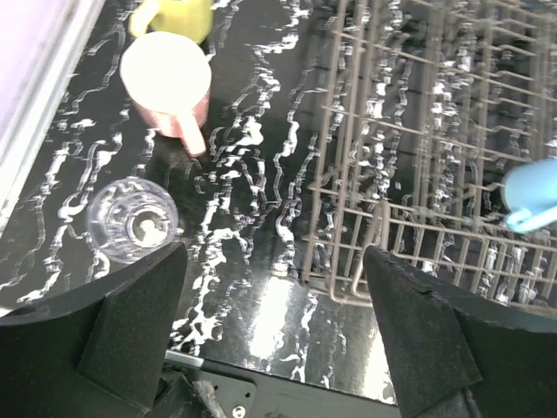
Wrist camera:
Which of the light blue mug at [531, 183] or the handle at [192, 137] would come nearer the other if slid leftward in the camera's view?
the light blue mug
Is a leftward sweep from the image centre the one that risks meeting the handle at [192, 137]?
yes
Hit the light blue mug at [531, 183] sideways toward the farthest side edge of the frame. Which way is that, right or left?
left
